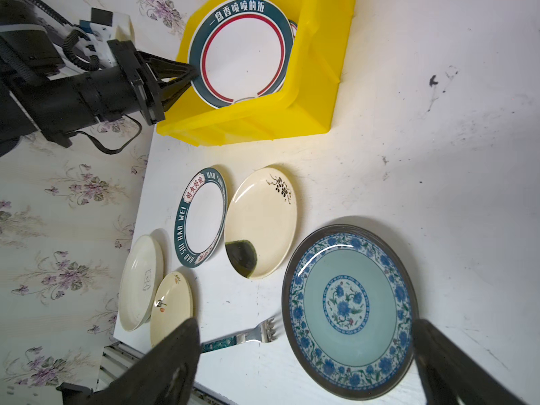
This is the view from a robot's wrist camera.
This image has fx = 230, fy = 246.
Prompt: distance camera the blue-patterned teal plate at (348, 308)
Response: Roughly 0.238 meters.

Prompt: The blue-patterned teal plate at (348, 308) on the left side of the tool? (Y/N)
Response: N.

